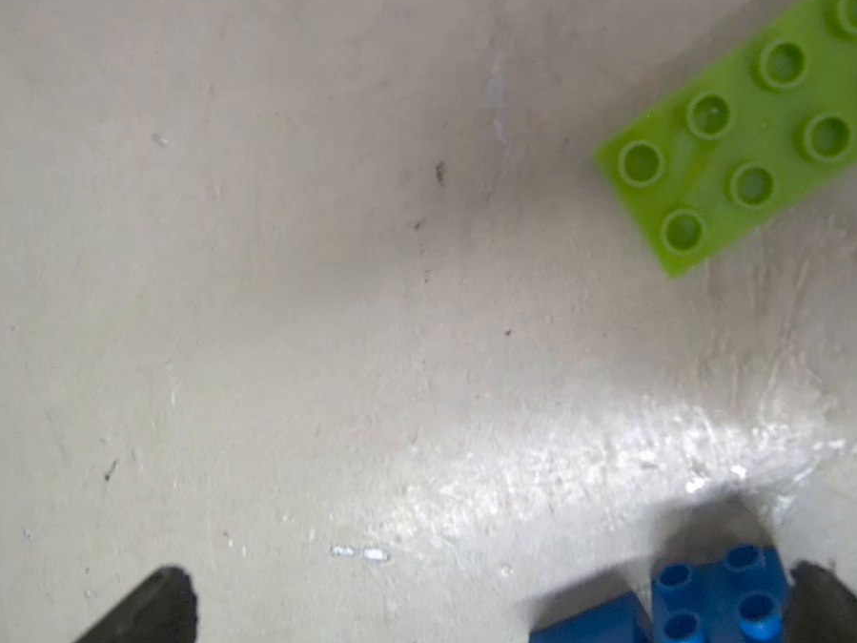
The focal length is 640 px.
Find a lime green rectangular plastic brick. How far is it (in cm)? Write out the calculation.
Location: (835, 81)
Opposite edges: (731, 52), (818, 186)
Span in pixels = sqrt((818 - 731)**2 + (186 - 52)**2) = 160 px
Actual span ~ 3.1 cm
Distance from the camera = focal length * actual span / span in pixels = 640 * 3.1 / 160 = 12.4 cm
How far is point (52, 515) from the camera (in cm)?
20.1
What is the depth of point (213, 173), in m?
0.170
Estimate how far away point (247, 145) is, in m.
0.167
